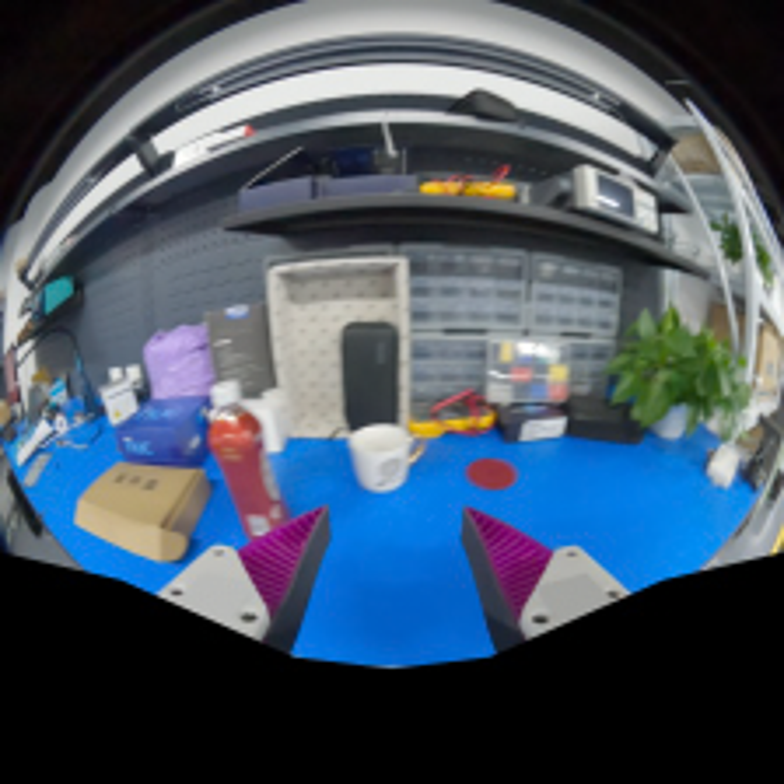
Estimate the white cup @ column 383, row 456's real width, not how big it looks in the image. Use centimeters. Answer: 8.3 cm
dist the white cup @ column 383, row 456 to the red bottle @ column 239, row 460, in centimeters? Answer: 20.1 cm
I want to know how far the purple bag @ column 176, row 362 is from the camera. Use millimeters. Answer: 572 mm
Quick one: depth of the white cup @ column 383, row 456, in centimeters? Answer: 42.6 cm
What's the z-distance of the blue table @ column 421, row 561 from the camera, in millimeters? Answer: 336 mm
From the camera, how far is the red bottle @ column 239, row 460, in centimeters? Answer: 29.6 cm
